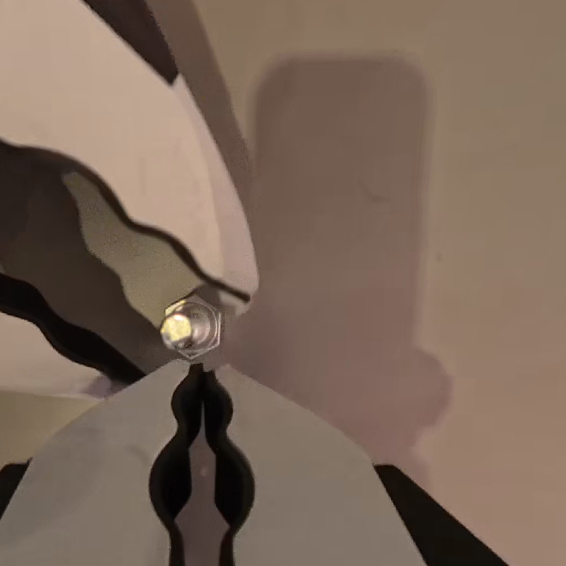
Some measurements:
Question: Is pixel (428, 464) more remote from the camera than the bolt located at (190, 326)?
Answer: Yes

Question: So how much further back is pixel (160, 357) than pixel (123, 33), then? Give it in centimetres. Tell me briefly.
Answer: About 7.2 centimetres.

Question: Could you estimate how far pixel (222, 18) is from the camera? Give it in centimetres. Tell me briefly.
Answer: It's 18.4 centimetres away.

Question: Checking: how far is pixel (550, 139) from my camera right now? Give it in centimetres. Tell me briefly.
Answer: Pixel (550, 139) sits about 18.8 centimetres away.

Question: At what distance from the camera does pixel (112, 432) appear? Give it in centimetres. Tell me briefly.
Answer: About 9.8 centimetres.

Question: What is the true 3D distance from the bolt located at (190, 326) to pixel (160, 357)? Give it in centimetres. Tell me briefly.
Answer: It comes to 3.3 centimetres.

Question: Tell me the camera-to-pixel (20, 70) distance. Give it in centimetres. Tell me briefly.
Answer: Roughly 10.2 centimetres from the viewpoint.

